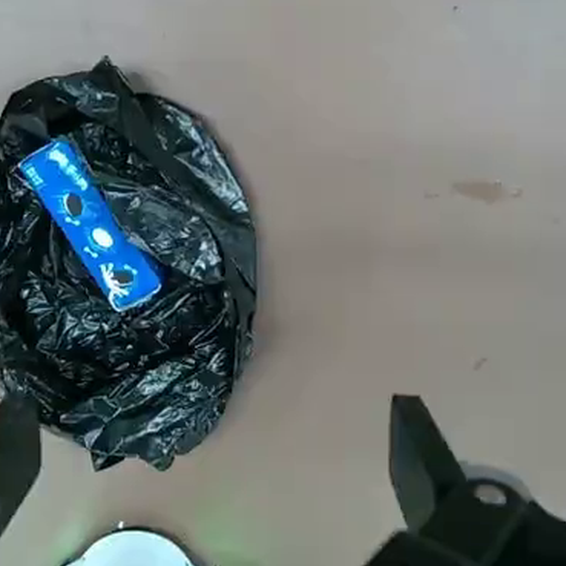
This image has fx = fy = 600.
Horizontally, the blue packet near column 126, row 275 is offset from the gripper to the left.
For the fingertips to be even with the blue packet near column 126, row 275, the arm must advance 16.7 in.
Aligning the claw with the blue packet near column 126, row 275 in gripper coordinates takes 4.7 in left and 2.7 in down.
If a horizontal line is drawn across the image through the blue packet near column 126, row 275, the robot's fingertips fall below it.
